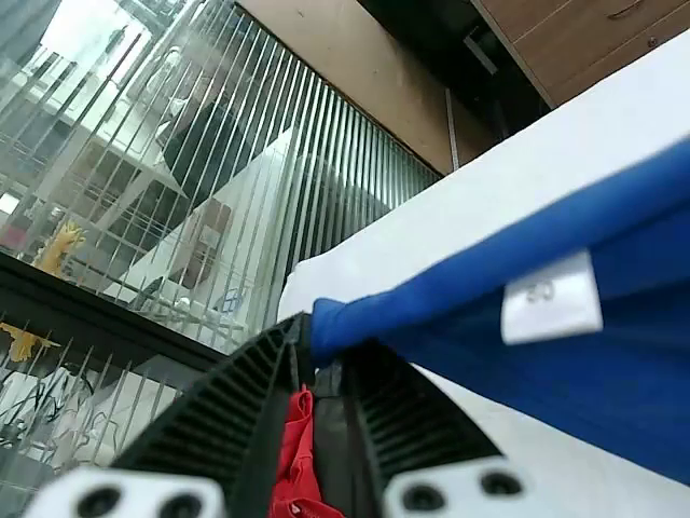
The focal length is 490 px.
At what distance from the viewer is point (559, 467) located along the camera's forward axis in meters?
0.349

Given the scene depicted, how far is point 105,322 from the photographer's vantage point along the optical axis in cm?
60.9

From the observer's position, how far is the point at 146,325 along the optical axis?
63.2cm

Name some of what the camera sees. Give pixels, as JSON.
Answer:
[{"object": "white sewn tag", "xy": [550, 297]}]

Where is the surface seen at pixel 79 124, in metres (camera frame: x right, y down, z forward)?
(-0.412, -0.207, 0.760)

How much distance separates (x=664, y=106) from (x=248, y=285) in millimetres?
640

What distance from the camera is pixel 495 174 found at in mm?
554

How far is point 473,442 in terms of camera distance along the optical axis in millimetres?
84

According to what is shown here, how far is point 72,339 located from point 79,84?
1.433 feet

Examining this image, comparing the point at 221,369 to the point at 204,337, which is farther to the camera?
the point at 204,337

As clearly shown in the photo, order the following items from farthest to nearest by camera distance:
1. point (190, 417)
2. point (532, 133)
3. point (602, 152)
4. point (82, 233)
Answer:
point (82, 233)
point (532, 133)
point (602, 152)
point (190, 417)

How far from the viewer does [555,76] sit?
53.91 inches

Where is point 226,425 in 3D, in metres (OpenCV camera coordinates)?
(-0.022, 0.031, 0.090)

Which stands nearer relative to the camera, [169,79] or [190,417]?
[190,417]

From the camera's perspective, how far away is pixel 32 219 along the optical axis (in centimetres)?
65.1

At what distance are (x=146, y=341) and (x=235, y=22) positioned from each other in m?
0.845

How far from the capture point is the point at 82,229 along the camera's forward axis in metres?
0.693

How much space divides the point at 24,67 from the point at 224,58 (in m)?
0.430
